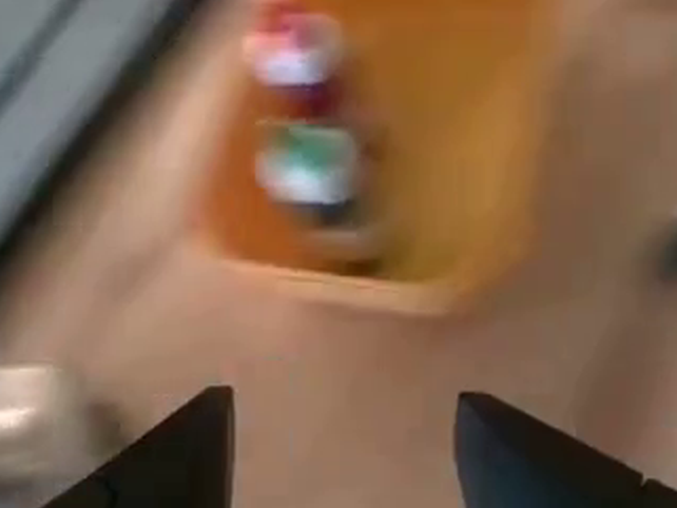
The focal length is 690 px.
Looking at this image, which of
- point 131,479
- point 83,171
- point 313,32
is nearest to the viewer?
point 131,479

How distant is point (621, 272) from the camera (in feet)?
1.069

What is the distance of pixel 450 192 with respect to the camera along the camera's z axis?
1.190 feet

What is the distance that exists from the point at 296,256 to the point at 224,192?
0.163ft

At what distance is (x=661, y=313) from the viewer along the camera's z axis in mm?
314

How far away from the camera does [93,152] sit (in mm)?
447

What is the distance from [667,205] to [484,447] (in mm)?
277

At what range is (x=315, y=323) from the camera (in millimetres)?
357

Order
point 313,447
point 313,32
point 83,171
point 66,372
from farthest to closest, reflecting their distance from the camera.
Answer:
point 83,171, point 66,372, point 313,447, point 313,32

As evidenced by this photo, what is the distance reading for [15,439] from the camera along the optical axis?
1.078 ft

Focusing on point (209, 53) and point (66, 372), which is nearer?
point (66, 372)

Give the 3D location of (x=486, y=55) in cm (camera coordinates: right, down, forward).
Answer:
(8.0, -10.8, 39.0)

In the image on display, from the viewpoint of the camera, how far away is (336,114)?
334 millimetres

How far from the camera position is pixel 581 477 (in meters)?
0.076

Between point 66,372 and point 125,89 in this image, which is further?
point 125,89

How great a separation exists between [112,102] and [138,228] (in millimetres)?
101

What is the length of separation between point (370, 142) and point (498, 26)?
0.317 ft

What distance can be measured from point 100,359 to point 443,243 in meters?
0.204

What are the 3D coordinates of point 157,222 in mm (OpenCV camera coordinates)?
(-110, -19, 411)

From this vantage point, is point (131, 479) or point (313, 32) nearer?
point (131, 479)

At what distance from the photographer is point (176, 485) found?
7.0 centimetres

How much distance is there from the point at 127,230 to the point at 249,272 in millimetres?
153

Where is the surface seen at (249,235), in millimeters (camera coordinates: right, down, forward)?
(-44, -9, 334)
